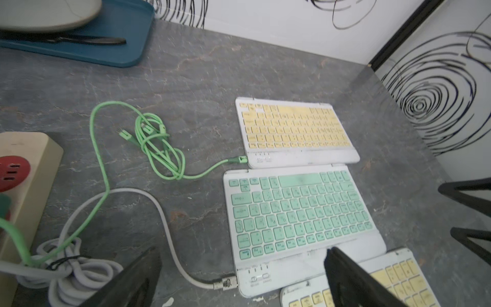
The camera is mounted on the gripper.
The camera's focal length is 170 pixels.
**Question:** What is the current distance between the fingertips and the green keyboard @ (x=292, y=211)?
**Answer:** ~18.0cm

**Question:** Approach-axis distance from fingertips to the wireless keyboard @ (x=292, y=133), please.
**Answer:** ~25.4cm

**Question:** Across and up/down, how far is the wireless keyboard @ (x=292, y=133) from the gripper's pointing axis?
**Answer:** 9.5cm right, 2.8cm down

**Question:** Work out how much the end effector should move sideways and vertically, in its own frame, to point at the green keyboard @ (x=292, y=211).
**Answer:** 7.3cm right, 9.9cm down

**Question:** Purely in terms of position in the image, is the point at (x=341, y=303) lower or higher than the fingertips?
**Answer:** lower

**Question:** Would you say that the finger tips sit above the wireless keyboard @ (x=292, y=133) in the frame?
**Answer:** no

